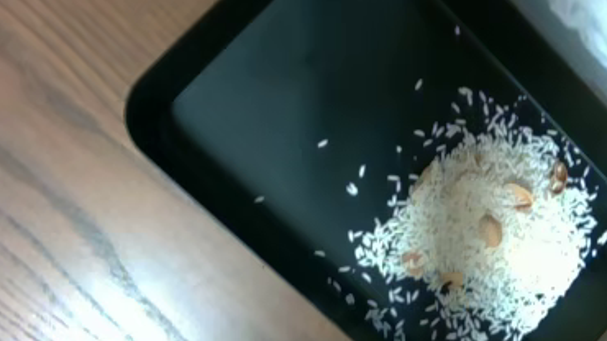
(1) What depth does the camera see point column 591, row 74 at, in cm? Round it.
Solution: About 29 cm
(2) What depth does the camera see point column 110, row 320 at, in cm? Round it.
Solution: About 30 cm
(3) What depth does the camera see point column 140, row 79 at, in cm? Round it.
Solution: About 27 cm
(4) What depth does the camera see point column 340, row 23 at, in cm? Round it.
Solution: About 31 cm
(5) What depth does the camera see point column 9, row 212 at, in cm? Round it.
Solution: About 29 cm
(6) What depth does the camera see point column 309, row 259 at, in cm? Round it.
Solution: About 30 cm
